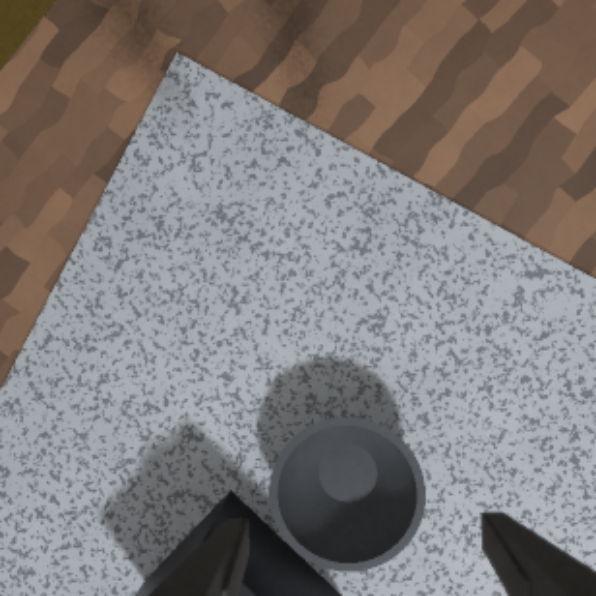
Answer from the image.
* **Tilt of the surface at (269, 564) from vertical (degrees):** 0°
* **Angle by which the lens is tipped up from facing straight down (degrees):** 8°
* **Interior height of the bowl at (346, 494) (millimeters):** 29 millimetres
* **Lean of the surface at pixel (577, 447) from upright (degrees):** 90°
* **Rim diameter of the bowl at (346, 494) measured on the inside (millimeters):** 78 millimetres
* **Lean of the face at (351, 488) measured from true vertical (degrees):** 90°
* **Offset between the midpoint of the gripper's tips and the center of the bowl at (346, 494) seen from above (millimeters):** 58 millimetres
